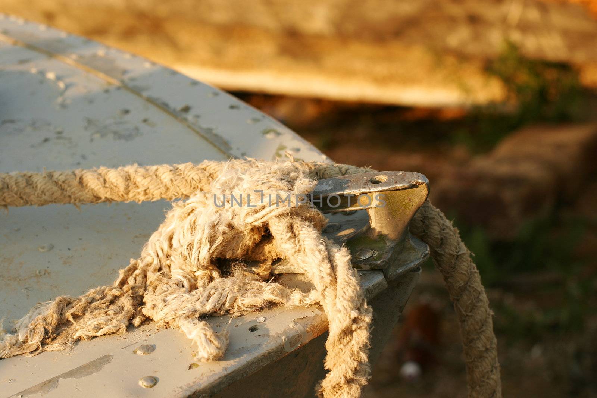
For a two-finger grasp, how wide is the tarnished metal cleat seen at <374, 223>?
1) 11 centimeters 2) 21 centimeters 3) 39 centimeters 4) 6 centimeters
4
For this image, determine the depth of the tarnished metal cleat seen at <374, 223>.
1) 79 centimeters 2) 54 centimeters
2
